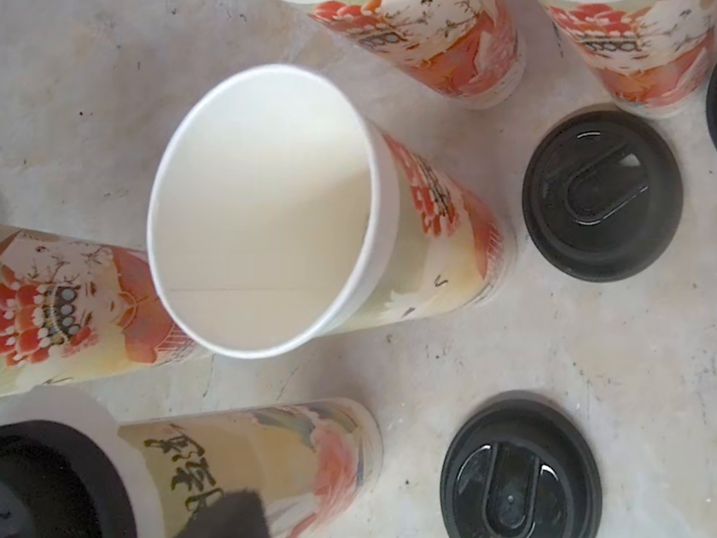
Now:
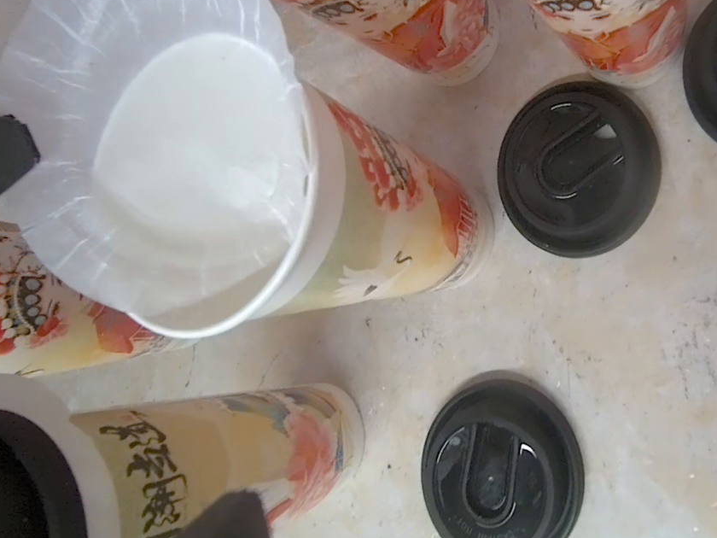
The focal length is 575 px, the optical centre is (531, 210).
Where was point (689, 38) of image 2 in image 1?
[713, 73]
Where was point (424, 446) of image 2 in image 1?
[443, 463]
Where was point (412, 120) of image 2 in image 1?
[438, 142]
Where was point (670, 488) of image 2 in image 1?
[687, 512]
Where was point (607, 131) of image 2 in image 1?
[632, 160]
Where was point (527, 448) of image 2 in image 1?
[548, 469]
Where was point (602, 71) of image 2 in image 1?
[629, 103]
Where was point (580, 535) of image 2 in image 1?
out of view
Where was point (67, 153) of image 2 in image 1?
moved
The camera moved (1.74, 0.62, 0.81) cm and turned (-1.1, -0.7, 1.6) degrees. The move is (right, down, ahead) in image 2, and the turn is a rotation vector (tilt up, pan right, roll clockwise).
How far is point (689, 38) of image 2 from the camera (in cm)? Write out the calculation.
Same point in image 1: (713, 73)
Lens distortion: small, but non-square pixels can throw off triangulation
Depth by eye: about 29.7 cm
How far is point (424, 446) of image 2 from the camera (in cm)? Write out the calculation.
Same point in image 1: (443, 463)
Lens distortion: small, but non-square pixels can throw off triangulation
Depth by eye: about 31.7 cm
